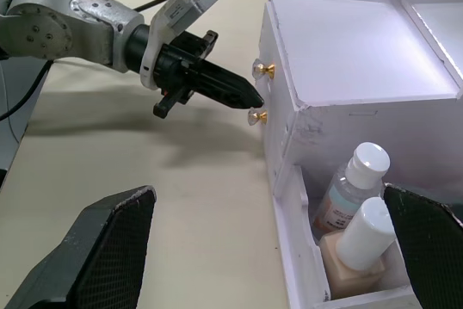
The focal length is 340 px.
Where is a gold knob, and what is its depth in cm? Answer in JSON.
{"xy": [260, 69], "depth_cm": 28.7}
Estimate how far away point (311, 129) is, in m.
0.237
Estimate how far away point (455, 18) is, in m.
0.277
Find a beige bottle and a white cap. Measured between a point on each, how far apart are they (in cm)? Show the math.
Beige bottle: at (352, 251), depth ≈ 19.2 cm
White cap: at (369, 234), depth ≈ 18.0 cm
Difference across the image ≈ 1.3 cm
Depth difference = 19.2 − 18.0 = 1.2 cm
Total distance = √(difference across the image² + depth difference²) = √(1.3² + 1.2²) = 1.8 cm
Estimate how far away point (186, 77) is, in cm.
30.9
